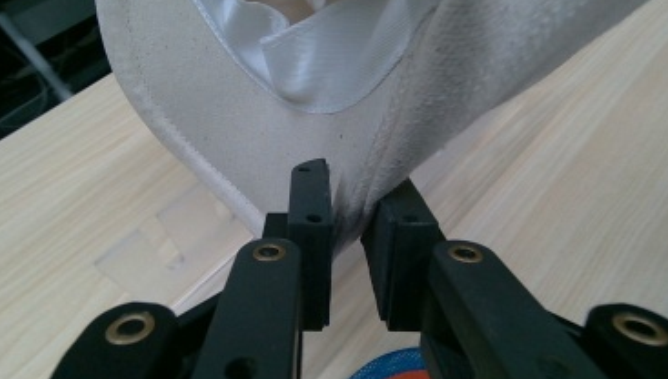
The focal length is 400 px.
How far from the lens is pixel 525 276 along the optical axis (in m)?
0.221

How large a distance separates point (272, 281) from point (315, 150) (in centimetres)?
9.6

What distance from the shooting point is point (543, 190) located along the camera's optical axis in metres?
0.253

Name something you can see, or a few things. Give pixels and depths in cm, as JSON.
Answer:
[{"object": "white cloth bag", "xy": [235, 132], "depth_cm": 18.2}]

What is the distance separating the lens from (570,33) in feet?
0.266

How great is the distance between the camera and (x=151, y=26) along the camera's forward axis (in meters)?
0.168

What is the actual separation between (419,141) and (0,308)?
0.306 meters

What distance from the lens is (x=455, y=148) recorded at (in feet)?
0.930

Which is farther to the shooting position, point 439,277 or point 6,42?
point 6,42

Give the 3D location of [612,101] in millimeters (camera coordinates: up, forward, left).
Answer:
(64, 291, -201)

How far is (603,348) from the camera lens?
0.191 feet

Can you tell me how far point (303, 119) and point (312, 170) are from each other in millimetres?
58

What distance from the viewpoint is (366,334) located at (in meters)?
0.213

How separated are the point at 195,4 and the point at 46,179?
256 millimetres

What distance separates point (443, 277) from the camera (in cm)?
7.3

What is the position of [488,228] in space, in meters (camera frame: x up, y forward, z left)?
(-0.024, 0.242, -0.093)

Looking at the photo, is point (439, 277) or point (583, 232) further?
point (583, 232)

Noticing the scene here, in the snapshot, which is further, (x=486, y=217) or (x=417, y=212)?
(x=486, y=217)
